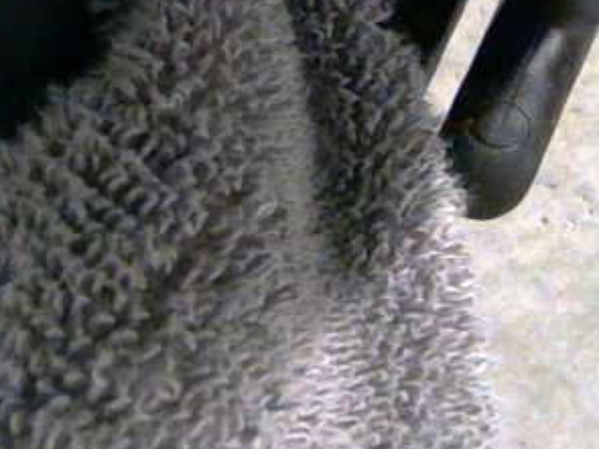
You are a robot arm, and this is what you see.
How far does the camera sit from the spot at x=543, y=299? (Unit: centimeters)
About 65.9 cm.

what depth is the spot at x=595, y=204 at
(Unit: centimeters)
Somewhere near 64.0 cm.

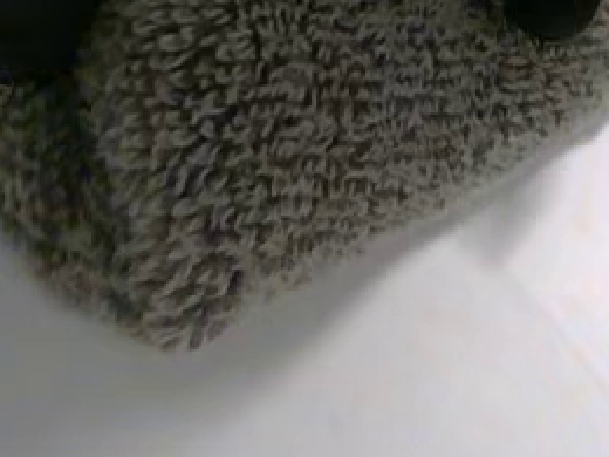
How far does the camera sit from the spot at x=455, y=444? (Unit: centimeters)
About 13.7 cm.

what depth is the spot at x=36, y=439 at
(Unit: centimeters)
Somewhere near 10.7 cm.

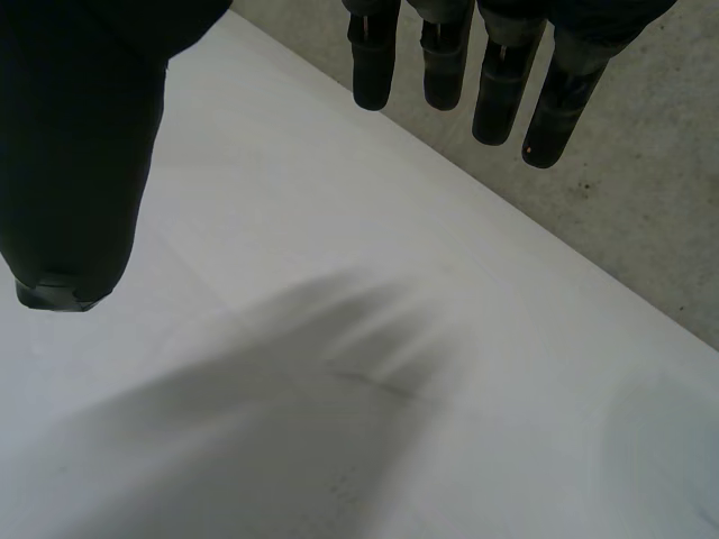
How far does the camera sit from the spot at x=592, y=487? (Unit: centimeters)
About 22.5 cm.

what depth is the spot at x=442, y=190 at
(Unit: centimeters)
Somewhere near 52.4 cm.

